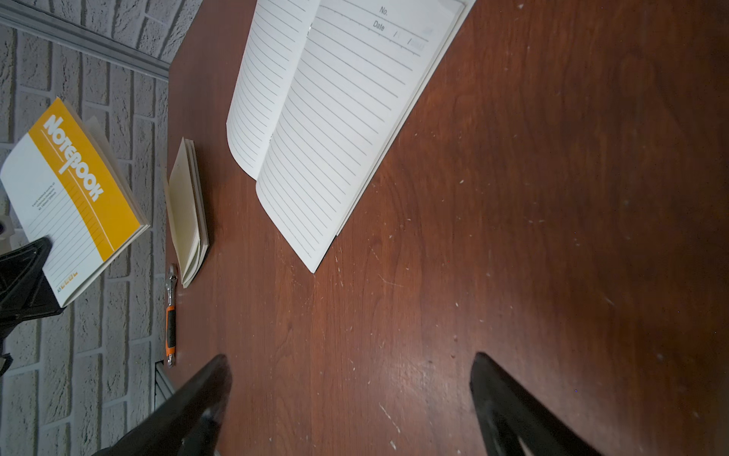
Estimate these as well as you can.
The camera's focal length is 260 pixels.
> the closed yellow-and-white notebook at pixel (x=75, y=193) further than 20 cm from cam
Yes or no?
yes
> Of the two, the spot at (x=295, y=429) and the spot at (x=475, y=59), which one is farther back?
In terms of distance to the camera, between the spot at (x=295, y=429) and the spot at (x=475, y=59) the larger belongs to the spot at (x=295, y=429).
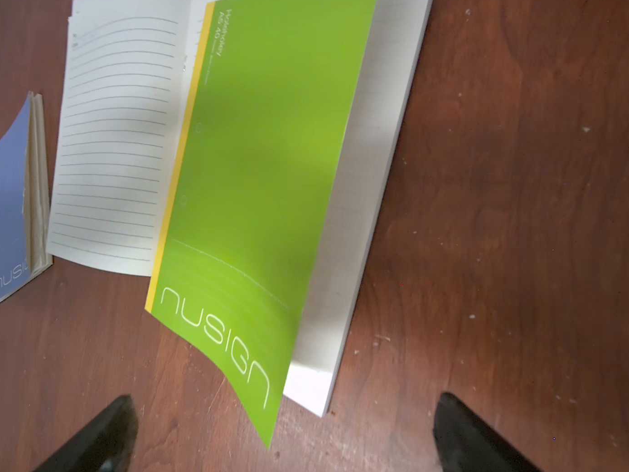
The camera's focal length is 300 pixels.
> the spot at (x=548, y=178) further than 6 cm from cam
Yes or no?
yes
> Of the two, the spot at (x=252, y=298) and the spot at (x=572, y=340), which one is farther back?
In terms of distance to the camera, between the spot at (x=252, y=298) and the spot at (x=572, y=340) the larger belongs to the spot at (x=252, y=298).
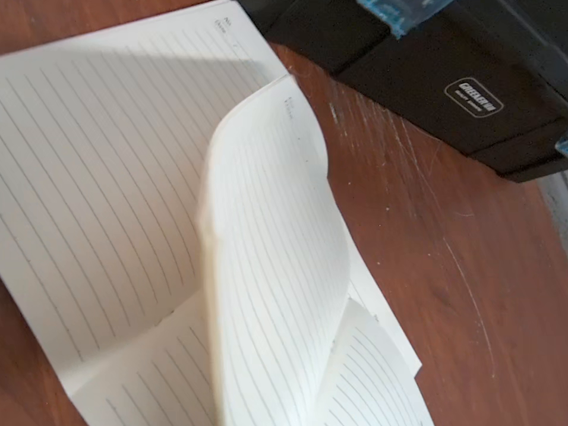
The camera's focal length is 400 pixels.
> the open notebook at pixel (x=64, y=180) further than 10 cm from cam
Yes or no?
yes
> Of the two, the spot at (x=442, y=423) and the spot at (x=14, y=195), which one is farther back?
In terms of distance to the camera, between the spot at (x=442, y=423) and the spot at (x=14, y=195) the larger belongs to the spot at (x=442, y=423).
